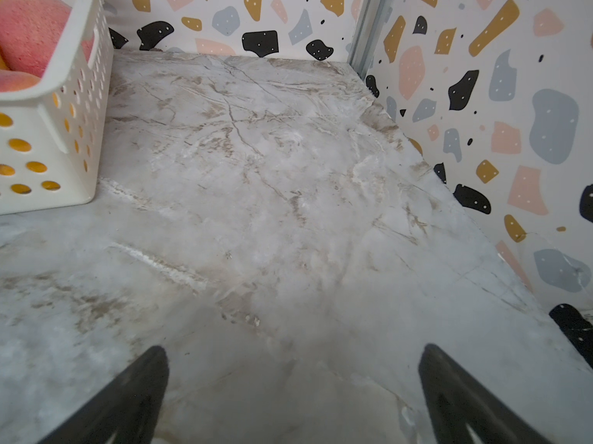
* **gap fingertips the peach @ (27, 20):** 29.9 cm
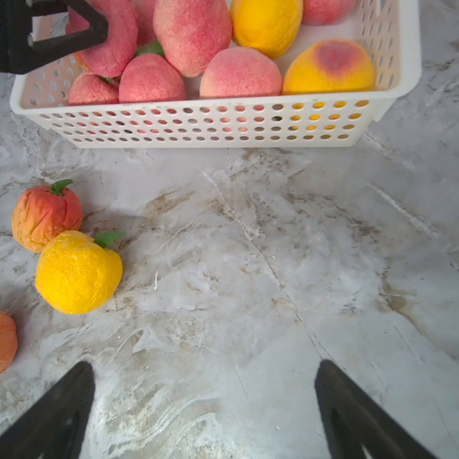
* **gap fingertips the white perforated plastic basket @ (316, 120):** 19.7 cm
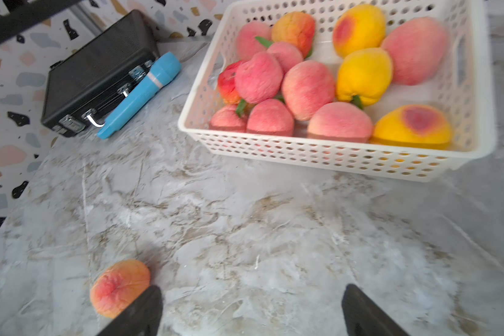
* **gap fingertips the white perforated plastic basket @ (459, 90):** 28.6 cm
